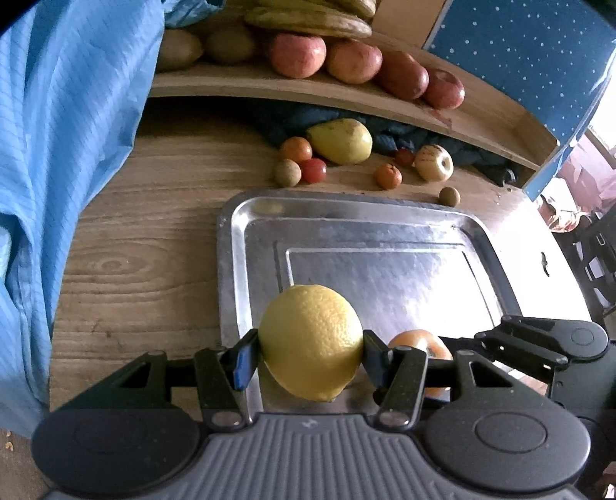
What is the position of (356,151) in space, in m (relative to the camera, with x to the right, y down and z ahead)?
(0.047, -0.118, 0.273)

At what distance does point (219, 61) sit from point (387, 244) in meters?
0.264

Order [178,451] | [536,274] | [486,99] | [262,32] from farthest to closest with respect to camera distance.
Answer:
[486,99] > [536,274] > [262,32] > [178,451]

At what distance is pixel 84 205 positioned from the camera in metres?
0.186

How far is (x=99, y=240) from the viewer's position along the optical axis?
0.180 metres

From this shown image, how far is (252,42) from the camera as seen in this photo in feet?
0.756

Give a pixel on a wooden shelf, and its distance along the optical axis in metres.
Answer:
(308, 87), 0.258 metres

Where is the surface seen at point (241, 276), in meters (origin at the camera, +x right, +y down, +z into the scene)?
(-0.049, 0.007, 0.198)

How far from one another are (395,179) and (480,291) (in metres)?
0.151

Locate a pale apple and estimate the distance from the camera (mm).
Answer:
[434, 162], 305 mm

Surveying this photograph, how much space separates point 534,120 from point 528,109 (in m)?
0.037

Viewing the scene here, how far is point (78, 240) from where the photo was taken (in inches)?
6.86

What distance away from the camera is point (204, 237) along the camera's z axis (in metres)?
0.209

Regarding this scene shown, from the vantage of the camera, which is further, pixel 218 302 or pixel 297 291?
pixel 218 302

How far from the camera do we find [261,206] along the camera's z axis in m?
0.227

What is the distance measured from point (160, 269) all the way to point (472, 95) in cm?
51.6

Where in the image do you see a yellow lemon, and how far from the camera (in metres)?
(311,342), 0.118 metres

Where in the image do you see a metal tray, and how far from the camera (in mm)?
(347,215), 255 mm

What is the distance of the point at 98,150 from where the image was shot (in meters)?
0.154

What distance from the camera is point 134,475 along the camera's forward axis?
3.6cm

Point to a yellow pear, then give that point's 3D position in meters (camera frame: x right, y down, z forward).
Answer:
(341, 140), at (0.030, -0.126, 0.264)

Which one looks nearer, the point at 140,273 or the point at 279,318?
the point at 279,318
